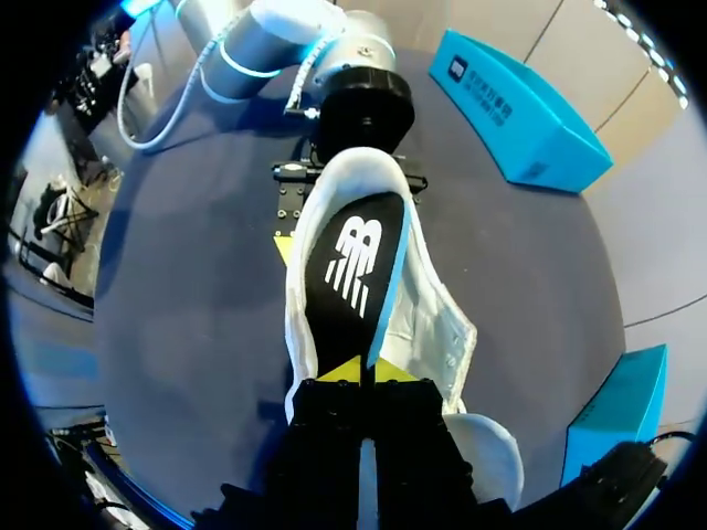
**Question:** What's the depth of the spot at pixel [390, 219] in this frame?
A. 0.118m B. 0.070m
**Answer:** A.

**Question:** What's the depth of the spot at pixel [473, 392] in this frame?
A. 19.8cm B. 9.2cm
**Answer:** A.

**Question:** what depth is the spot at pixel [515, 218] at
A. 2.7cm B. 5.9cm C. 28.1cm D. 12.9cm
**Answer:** C.

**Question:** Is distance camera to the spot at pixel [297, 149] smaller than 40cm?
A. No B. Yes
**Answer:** B.

